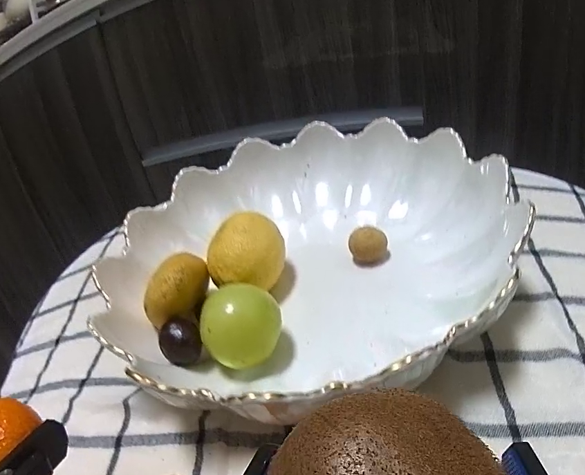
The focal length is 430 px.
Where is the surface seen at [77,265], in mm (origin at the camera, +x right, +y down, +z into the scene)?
(-246, 17, 443)

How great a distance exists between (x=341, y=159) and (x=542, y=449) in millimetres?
284

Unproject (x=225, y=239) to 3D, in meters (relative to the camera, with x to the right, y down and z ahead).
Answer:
(-0.044, 0.000, 0.278)

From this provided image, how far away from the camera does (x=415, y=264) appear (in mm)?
294

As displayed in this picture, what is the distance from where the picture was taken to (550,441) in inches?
6.53

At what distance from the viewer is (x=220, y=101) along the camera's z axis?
31.84 inches

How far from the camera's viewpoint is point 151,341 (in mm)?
256

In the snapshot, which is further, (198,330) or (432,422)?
(198,330)

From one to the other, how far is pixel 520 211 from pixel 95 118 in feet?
2.921

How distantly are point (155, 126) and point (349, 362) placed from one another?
2.518 ft

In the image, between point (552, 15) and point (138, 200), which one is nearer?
point (552, 15)

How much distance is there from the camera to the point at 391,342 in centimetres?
23.7

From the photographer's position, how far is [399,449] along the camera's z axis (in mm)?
75

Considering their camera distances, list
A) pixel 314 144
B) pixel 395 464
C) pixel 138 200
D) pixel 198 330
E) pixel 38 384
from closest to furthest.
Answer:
pixel 395 464
pixel 198 330
pixel 38 384
pixel 314 144
pixel 138 200

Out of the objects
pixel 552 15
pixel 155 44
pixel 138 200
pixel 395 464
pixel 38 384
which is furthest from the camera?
pixel 138 200

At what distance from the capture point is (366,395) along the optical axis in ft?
0.307

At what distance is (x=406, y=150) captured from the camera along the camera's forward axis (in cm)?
34.4

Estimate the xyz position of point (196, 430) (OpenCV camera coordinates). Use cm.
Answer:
(-6.1, 10.8, 22.9)

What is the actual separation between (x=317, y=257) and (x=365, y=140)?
116mm

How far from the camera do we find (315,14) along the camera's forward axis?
0.685 m

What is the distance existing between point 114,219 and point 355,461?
3.419ft

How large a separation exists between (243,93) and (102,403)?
654 millimetres

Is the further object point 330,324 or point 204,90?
point 204,90
